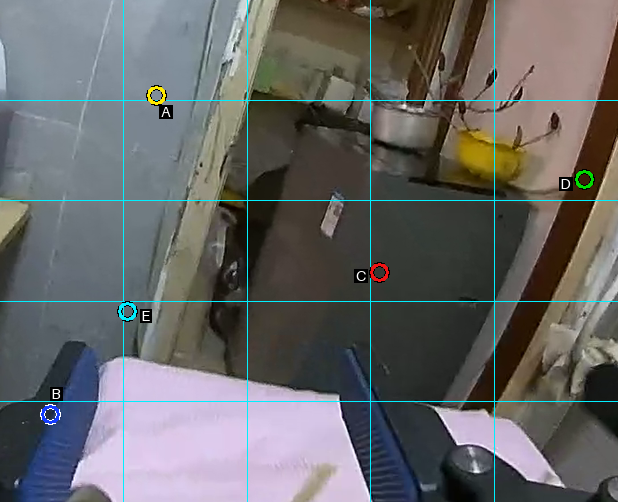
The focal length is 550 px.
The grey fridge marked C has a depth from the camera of one hundred twenty-five centimetres.
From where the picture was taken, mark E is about seventy-seven centimetres away.
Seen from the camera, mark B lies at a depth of nine centimetres.
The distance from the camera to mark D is ninety-seven centimetres.
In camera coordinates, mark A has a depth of sixty-six centimetres.
